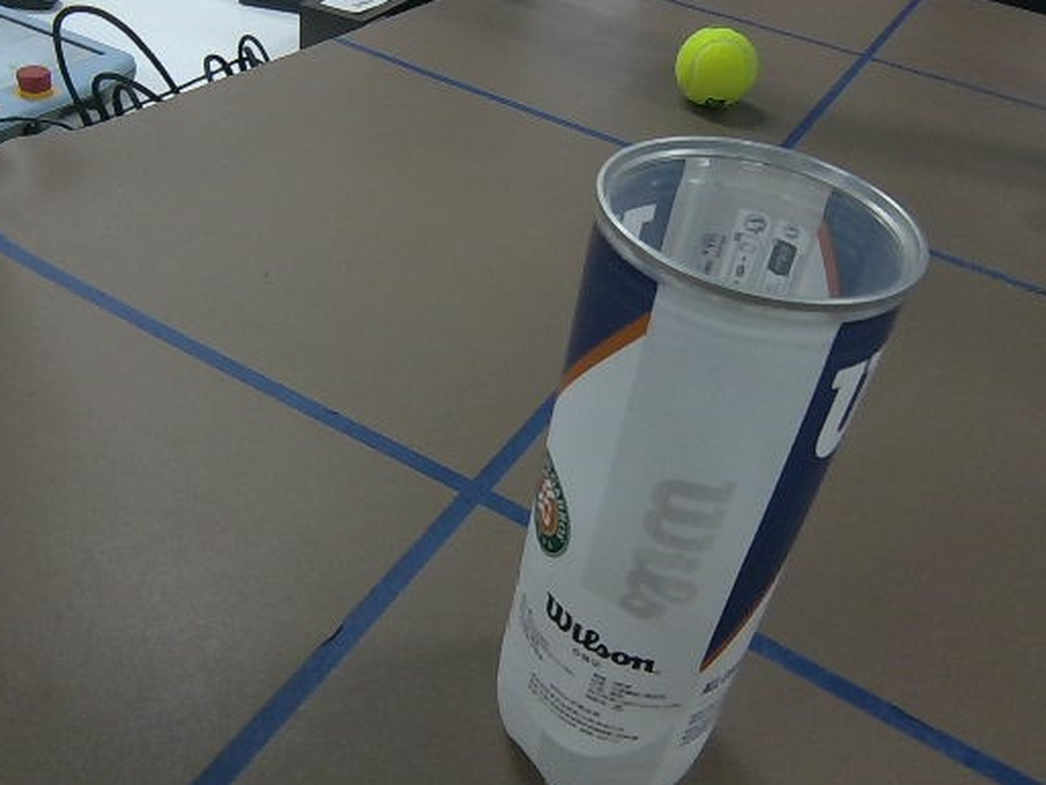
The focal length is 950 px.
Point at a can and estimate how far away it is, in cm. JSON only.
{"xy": [690, 378], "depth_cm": 21.0}
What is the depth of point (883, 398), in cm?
52.1
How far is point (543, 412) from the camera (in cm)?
47.6
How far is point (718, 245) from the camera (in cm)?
25.9
